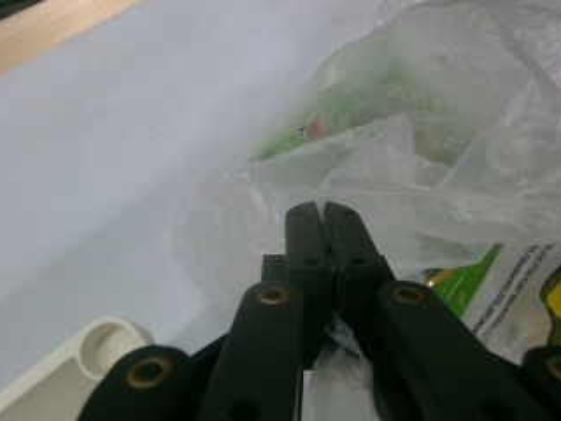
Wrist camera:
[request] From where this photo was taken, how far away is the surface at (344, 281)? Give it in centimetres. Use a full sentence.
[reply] From where the picture was taken, the surface at (344, 281) is about 8.0 centimetres away.
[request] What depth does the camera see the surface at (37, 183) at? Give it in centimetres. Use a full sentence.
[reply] From the lens, the surface at (37, 183) is about 21.6 centimetres away.
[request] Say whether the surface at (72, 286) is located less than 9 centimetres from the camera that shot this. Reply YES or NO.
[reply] NO
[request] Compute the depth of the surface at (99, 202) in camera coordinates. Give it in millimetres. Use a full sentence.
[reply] The distance between the lens and the surface at (99, 202) is 216 millimetres.
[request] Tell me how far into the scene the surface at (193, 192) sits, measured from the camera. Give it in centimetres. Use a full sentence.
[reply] The range from the camera to the surface at (193, 192) is 22.3 centimetres.
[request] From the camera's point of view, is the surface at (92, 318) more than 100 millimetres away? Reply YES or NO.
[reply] YES
